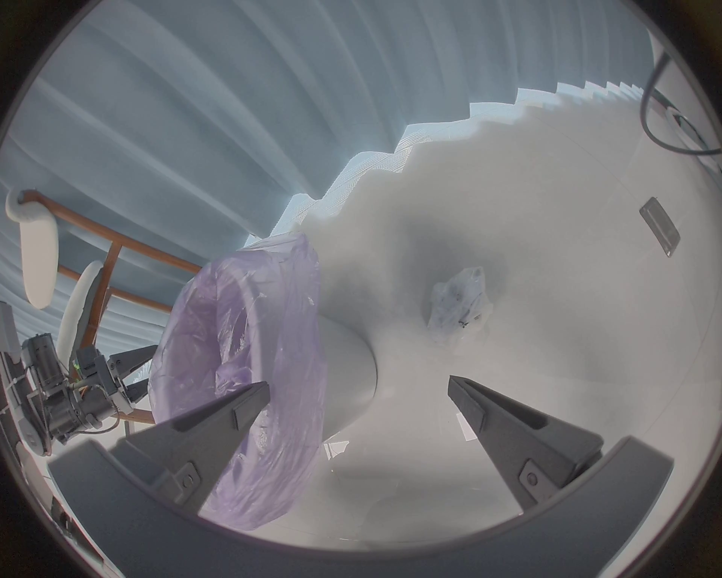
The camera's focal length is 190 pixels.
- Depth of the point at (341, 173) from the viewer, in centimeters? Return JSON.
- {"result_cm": 49.1}
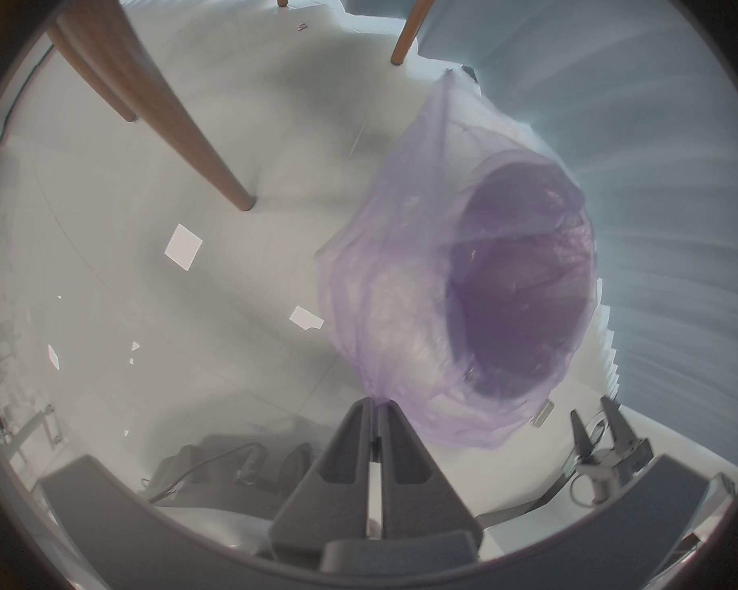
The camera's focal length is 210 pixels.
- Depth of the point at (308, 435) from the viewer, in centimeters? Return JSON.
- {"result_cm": 38.6}
